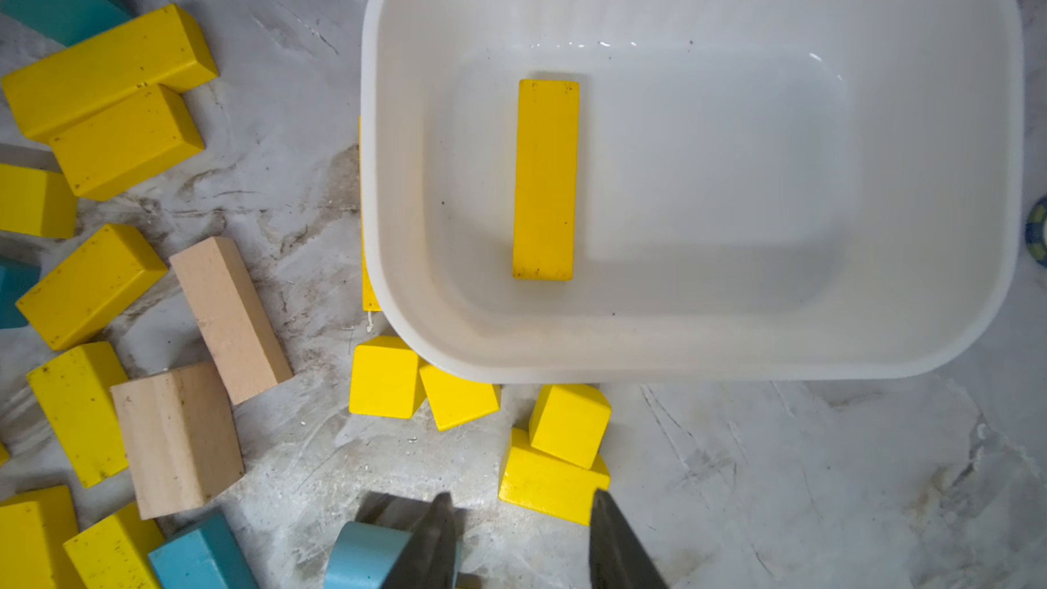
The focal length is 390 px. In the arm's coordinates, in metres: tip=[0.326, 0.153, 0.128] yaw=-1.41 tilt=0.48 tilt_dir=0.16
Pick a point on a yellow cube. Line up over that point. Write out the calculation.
Yellow cube: pixel (571, 425)
Going straight down, the gripper lands at: (524, 399)
Error right in the picture ≈ 0.021 m
Error up in the picture ≈ -0.003 m
Picture right, in the arm's axes = (cos(yaw), sin(yaw)) = (cos(-1.41), sin(-1.41)) = (0.160, -0.987)
Picture up, in the arm's axes = (-sin(yaw), cos(yaw)) = (0.987, 0.160)
Move = error right × picture right + error up × picture up = 0.021 × (0.160, -0.987) + (-0.003) × (0.987, 0.160) = (0.000, -0.021) m
Goal = tip + move = (0.326, 0.153) + (0.000, -0.021) = (0.326, 0.132) m
Length of the move = √(0.000² + (-0.021)²) = 0.021 m
Lined up already (within 0.02 m)? 0.021 ≥ 0.02, so no
